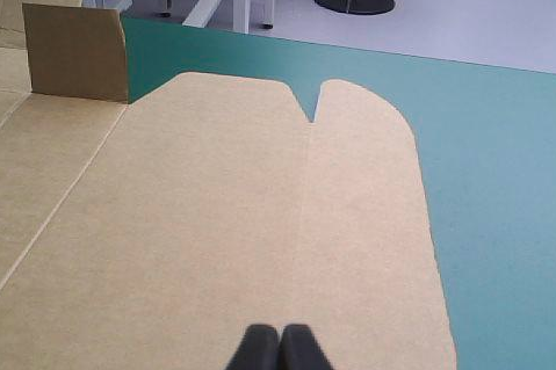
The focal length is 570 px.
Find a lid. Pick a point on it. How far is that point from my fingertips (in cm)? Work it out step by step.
Where the fingertips would meet: at (279, 364), depth: about 12.2 cm
Lid: at (206, 230), depth: about 41.3 cm
Forward = object depth - fingertip depth = 41.3 - 12.2 = 29.1 cm
Right of the fingertips: about -4.9 cm
Down from the fingertips: about -2.1 cm
Straight-line distance = sqrt(forward^2 + right^2 + down^2) = sqrt(29.1^2 + (-4.9)^2 + (-2.1)^2) = 29.6 cm
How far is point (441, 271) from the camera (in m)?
0.403
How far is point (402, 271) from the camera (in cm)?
40.0
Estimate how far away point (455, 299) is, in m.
0.382
